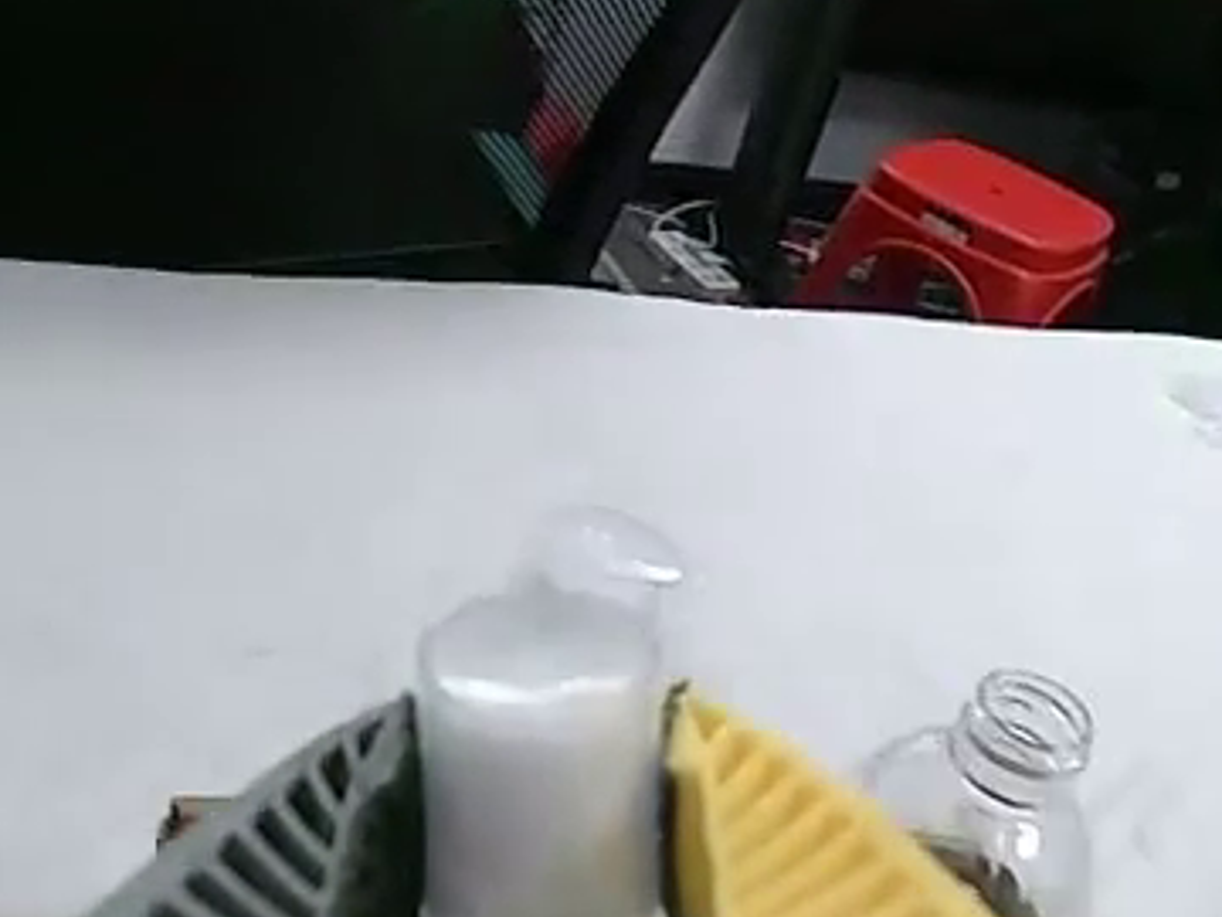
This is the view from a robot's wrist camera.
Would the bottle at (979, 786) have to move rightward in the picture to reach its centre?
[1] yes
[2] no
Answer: [2]
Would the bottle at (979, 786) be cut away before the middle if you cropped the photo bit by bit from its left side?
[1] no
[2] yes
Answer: [1]
